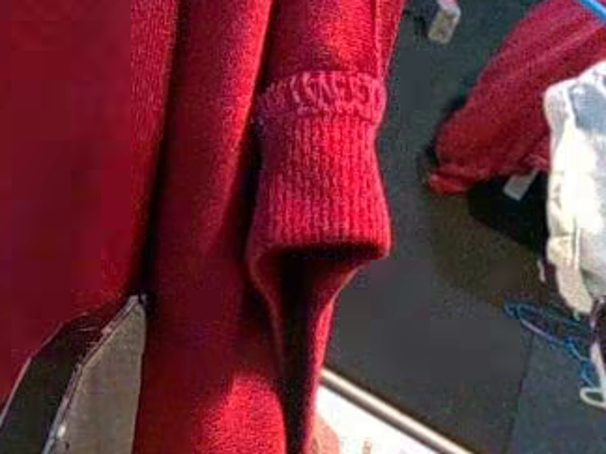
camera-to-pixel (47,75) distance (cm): 10.2
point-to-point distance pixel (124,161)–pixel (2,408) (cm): 3.8
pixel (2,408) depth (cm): 7.8
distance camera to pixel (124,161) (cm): 10.3
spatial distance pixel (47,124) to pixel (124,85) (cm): 1.3
